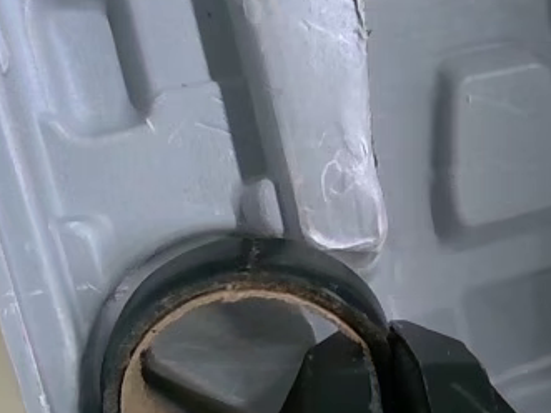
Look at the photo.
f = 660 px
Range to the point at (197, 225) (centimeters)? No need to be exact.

10 cm

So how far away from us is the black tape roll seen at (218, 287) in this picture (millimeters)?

85 mm

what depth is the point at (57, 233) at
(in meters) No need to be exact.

0.09 m

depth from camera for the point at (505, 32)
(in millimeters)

111 mm

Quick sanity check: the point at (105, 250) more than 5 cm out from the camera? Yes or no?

yes

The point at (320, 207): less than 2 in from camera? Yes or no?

no

